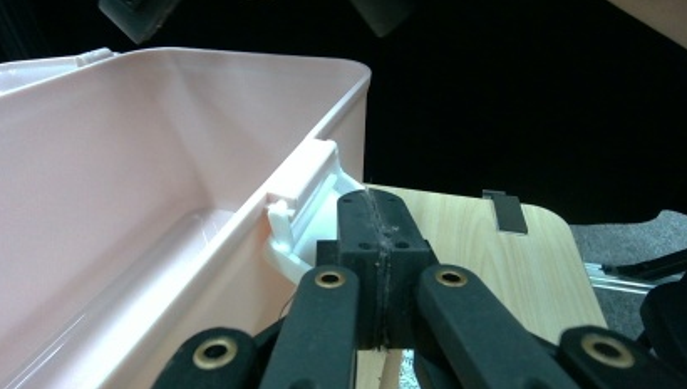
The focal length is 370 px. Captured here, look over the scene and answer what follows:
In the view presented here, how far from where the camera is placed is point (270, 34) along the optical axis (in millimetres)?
926

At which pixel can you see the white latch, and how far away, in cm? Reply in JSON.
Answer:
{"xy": [307, 183], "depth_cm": 8.8}

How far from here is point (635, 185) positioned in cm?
101.2

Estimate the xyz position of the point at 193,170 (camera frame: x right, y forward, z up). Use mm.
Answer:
(-116, 280, 19)

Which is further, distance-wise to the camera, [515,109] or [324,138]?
[515,109]

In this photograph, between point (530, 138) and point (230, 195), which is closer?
point (230, 195)

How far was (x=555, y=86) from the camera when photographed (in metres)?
0.876

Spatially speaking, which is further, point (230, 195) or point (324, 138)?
point (230, 195)

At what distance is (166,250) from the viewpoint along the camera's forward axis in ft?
0.856

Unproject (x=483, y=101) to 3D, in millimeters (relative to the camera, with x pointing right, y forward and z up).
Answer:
(353, 920, 235)

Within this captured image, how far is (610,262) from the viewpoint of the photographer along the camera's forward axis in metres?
1.130

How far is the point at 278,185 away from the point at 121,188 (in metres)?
0.195

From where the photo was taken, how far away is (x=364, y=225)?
3.49 inches

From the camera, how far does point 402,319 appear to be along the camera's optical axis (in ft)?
0.262

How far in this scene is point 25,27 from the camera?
0.989 metres

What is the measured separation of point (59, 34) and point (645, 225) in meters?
1.998

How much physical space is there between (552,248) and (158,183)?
11.43 inches

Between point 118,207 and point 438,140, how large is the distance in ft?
2.915
